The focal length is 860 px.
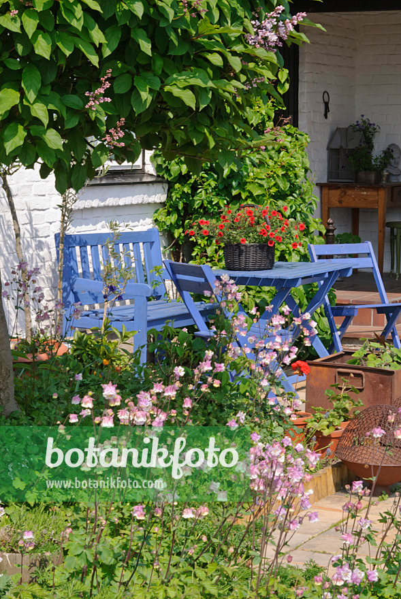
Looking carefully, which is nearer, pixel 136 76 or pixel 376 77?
pixel 136 76

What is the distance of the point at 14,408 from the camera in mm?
3560

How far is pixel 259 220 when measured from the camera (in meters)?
5.71

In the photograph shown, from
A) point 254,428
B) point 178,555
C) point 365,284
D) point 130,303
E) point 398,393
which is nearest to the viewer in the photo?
point 178,555

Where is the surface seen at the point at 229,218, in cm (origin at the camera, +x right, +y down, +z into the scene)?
(19, -54, 576)

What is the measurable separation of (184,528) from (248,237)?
10.3ft

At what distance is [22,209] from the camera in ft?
18.9

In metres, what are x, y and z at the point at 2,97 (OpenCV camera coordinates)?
(-0.53, -0.54, 2.34)

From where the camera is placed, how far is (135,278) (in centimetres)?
627

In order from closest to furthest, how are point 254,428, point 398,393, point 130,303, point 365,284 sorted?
point 254,428
point 398,393
point 130,303
point 365,284

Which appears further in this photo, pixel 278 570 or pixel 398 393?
pixel 398 393

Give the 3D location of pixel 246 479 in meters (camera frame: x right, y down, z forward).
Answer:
(0.15, 0.58, 2.79)

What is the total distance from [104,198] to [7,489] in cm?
389

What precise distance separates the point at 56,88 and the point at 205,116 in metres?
0.48

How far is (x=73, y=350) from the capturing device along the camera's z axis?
14.3 ft

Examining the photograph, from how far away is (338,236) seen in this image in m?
9.18

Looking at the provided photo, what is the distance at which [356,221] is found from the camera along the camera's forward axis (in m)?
10.00

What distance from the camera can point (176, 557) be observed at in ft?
8.24

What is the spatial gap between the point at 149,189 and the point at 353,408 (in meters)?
3.22

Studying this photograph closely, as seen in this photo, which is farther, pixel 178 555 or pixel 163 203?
pixel 163 203

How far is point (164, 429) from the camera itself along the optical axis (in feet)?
10.8

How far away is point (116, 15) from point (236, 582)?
1636 millimetres

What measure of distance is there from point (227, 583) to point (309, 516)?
1.74 ft
